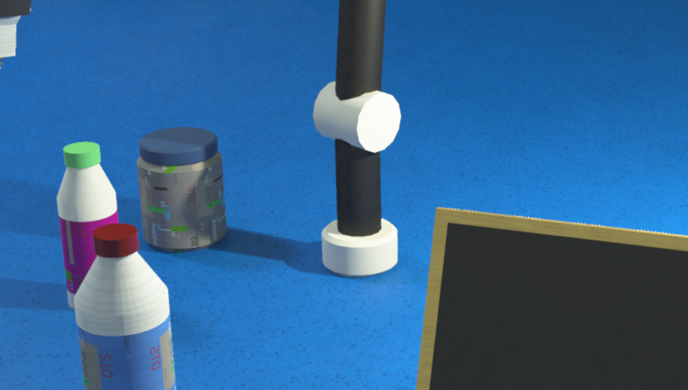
camera-to-jar located at (181, 188) distance: 48.4 inches
camera range to the bottle located at (123, 318): 35.2 inches
the spot at pixel (158, 219) depth from viewpoint: 49.1 inches
